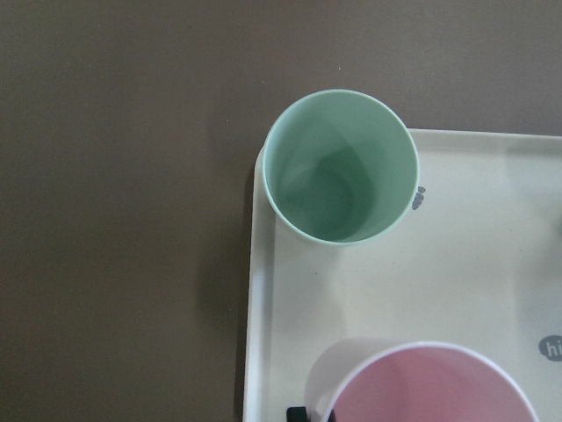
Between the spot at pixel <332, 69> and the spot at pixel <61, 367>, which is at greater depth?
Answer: spot at pixel <332, 69>
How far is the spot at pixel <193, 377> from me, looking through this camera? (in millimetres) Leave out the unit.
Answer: 254
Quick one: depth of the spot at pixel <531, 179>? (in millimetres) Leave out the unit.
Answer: 285
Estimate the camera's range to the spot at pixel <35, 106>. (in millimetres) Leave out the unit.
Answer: 282
